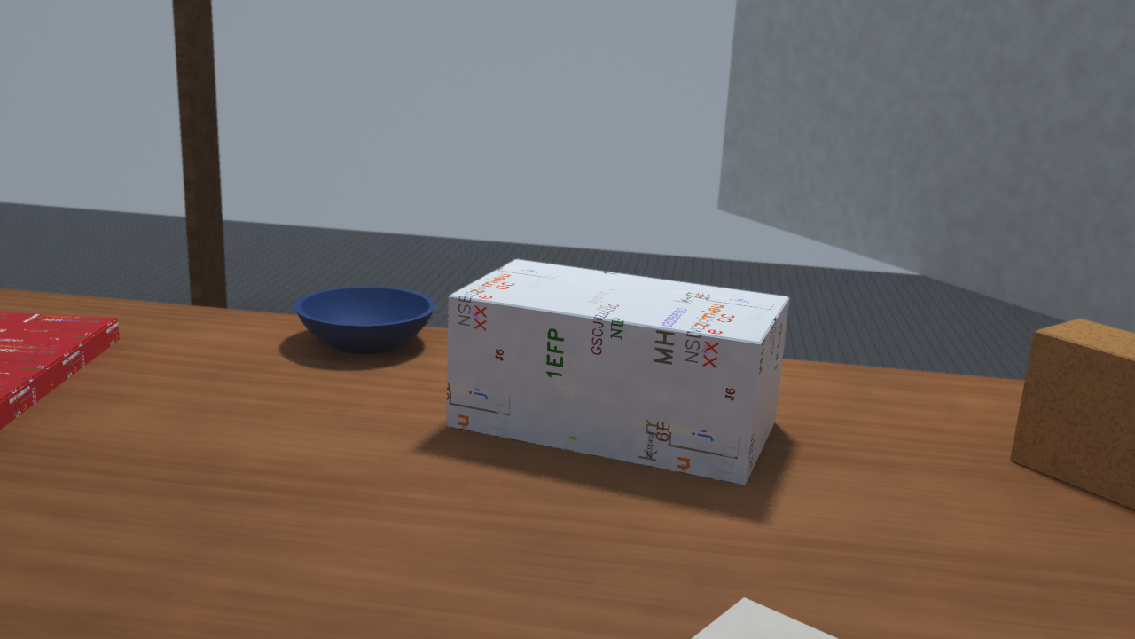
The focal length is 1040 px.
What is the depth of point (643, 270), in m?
4.476
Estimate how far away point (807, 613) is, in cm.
34.6
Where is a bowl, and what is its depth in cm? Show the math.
Position in the image: (364, 311)
Endpoints: (301, 320), (428, 320)
Size in pixels = 428 - 301 = 127 px
True size ≈ 6.7 cm
Depth = focal length · true size / size in pixels = 1040 · 6.7 / 127 = 54.9 cm
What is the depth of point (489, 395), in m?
0.467
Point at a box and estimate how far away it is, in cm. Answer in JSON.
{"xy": [617, 366], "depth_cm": 44.1}
